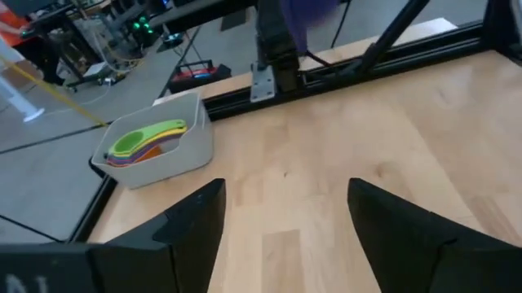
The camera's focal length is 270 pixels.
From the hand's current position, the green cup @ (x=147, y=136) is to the left.
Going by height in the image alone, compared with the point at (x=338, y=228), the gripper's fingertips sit higher.
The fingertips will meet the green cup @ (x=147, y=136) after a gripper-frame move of 8.5 inches to the left, 3.2 inches down and 13.7 inches forward.
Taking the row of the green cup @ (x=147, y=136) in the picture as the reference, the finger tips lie below it.
